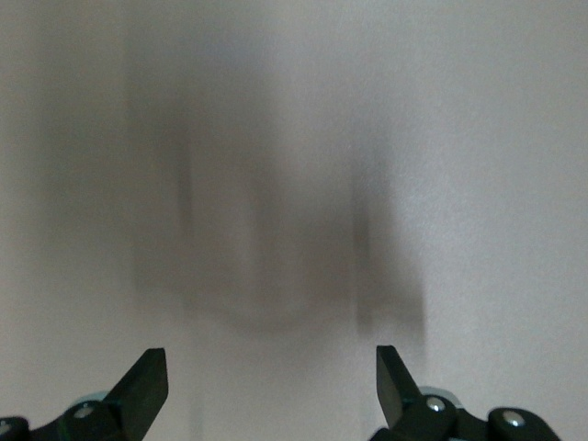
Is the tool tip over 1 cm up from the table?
yes
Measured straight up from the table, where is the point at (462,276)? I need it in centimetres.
0.0
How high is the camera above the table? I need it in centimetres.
18.2
